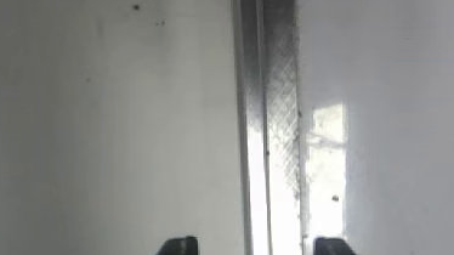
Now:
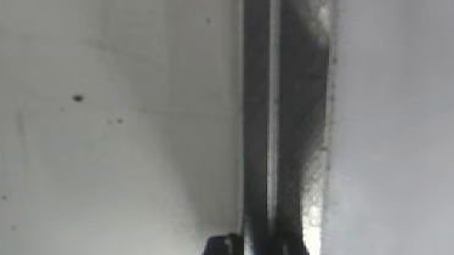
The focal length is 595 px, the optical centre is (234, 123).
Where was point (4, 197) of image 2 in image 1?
[84, 80]
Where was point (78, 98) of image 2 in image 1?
[136, 7]
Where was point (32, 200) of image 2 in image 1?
[103, 82]
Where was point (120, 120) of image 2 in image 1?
[163, 23]
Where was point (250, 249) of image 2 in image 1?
[250, 109]
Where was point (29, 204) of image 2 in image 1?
[101, 85]
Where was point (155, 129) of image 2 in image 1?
[186, 29]
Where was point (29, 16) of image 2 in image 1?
out of view
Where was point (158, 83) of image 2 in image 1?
out of view
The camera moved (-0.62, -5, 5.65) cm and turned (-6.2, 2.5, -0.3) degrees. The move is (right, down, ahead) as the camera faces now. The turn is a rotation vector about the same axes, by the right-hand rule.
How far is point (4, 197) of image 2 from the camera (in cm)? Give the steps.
Match in image 1: (84, 80)
Lens distortion: small
With the camera's turn undone = (84, 80) rotated by (6.2, -2.5, 0.3) degrees = (54, 13)
Shift in y = 13 − 197 = -184 px
Pixels from centre = 13 − 123 = -110 px
Depth = (focal length × move down − pixels from centre × move ahead) ÷ shift = (595 × (-5) − (-110) × 5.65) ÷ (-184) = (-2975 − (-621.5)) ÷ (-184) = -2353.5 ÷ (-184) = 12.8 cm
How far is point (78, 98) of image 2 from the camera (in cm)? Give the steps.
Match in image 1: (136, 7)
Lens distortion: small
With the camera's turn undone = (136, 7) rotated by (6.2, -2.5, 0.3) degrees = (107, -63)
Shift in y = -63 − 98 = -161 px
Pixels from centre = -63 − 123 = -186 px
Depth = (focal length × move down − pixels from centre × move ahead) ÷ shift = (595 × (-5) − (-186) × 5.65) ÷ (-161) = (-2975 − (-1050.9)) ÷ (-161) = -1924.1 ÷ (-161) = 12.0 cm
